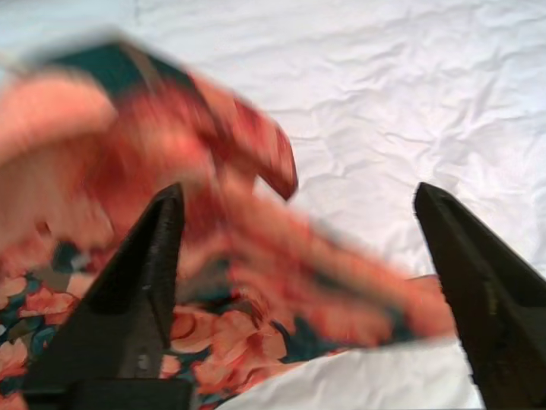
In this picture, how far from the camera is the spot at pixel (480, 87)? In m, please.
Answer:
0.747 metres
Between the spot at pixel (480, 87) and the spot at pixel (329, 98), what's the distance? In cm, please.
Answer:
32.4 centimetres
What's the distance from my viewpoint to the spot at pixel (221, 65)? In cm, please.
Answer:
64.7 centimetres
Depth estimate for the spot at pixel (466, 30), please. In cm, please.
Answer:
78.5 centimetres
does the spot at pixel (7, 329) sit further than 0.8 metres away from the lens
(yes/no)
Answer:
no
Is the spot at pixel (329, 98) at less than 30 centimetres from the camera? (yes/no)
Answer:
no
